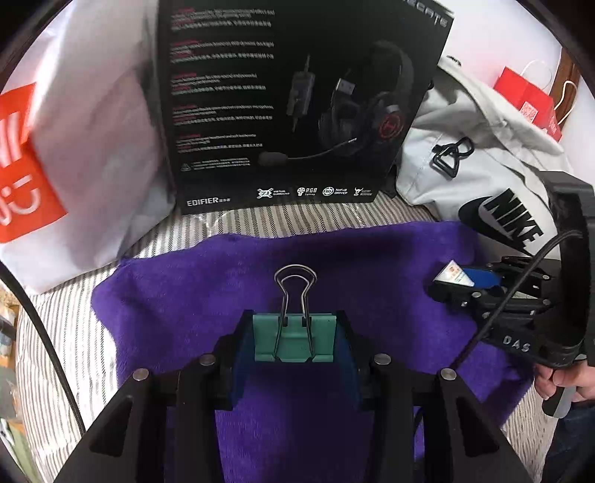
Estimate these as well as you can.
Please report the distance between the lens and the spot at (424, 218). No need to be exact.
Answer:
25 centimetres.
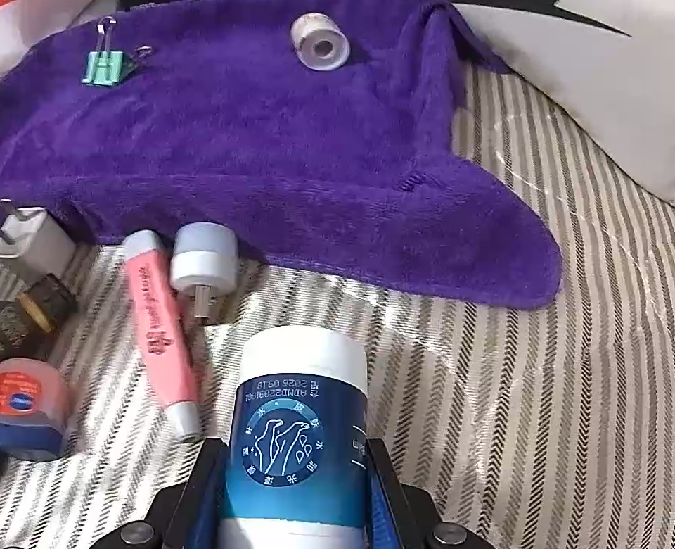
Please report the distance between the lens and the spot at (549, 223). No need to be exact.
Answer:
17 centimetres.
